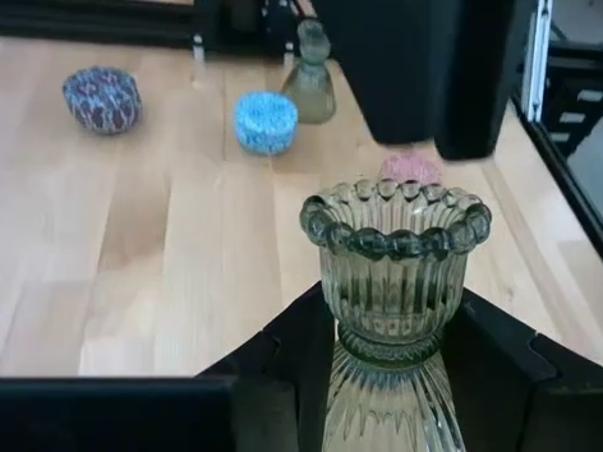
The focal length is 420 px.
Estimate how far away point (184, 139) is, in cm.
42.3
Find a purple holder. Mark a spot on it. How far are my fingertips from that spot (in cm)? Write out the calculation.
Where the fingertips would meet: at (384, 299), depth: about 11.0 cm
Purple holder: at (102, 97), depth: about 38.0 cm
Ahead = object depth - fingertip depth = 38.0 - 11.0 = 27.0 cm
Right of the fingertips: about -23.6 cm
Down from the fingertips: about -13.9 cm
Straight-line distance = sqrt(ahead^2 + right^2 + down^2) = sqrt(27.0^2 + (-23.6)^2 + (-13.9)^2) = 38.5 cm
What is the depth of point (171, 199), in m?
0.377
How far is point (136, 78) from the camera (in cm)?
46.6
